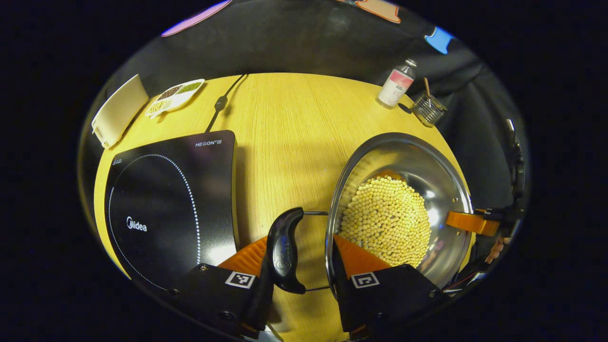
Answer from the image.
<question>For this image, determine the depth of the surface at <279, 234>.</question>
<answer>0.101 metres</answer>
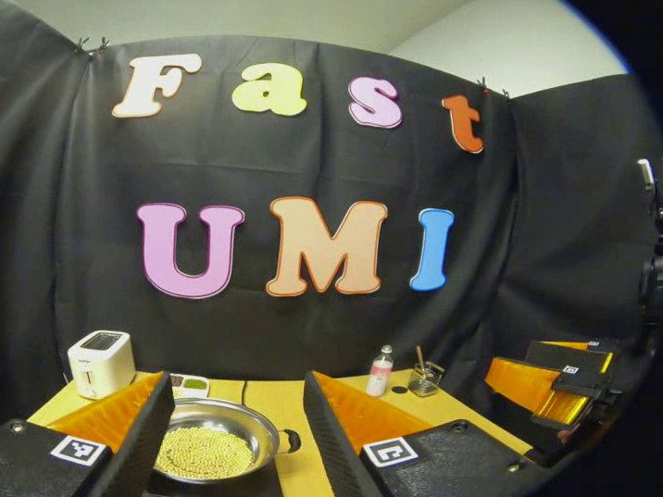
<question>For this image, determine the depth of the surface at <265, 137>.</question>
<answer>0.767 metres</answer>
